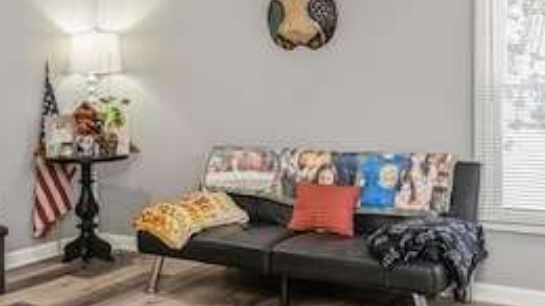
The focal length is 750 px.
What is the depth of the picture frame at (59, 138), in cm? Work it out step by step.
Edge pixels: (57, 114), (57, 157)
Physical size ≈ 31.5 cm
Apparent size = 157 − 114 = 43 px
Depth = focal length × physical size ÷ apparent size = 750 × 31.5 ÷ 43 = 549.4 cm
